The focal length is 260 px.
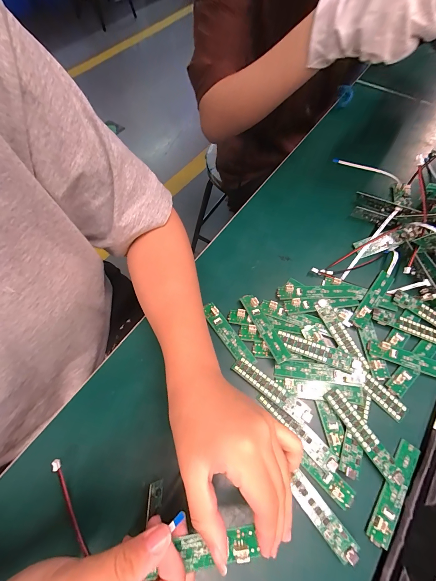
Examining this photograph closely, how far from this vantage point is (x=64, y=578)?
130 millimetres

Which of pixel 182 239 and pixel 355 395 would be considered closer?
pixel 355 395

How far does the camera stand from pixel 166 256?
0.895 ft

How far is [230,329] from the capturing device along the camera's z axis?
0.926 feet

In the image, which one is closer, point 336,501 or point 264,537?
point 264,537

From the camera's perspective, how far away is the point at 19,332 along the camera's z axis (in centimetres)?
20.6

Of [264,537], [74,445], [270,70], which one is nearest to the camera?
[264,537]

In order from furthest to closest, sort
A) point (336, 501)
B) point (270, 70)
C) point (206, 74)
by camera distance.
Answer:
1. point (206, 74)
2. point (270, 70)
3. point (336, 501)

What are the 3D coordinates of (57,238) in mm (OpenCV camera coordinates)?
(-135, -43, 215)

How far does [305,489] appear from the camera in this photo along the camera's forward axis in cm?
21.7

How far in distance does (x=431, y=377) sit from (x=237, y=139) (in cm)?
58.3

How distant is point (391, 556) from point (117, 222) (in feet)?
1.176

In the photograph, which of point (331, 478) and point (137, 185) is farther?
point (137, 185)

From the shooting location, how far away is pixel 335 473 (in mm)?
222

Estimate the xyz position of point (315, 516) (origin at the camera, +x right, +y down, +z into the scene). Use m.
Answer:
(0.079, 0.185, 0.209)

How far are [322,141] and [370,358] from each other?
0.338m

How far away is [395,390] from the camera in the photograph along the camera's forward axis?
9.85 inches

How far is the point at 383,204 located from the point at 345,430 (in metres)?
0.271

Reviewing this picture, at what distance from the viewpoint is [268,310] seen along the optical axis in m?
0.290

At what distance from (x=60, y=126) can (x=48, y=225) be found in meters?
0.073

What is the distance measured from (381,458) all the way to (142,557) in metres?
0.201

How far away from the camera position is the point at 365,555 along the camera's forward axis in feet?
0.656

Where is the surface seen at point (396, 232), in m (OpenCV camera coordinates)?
(0.218, -0.071, 0.312)
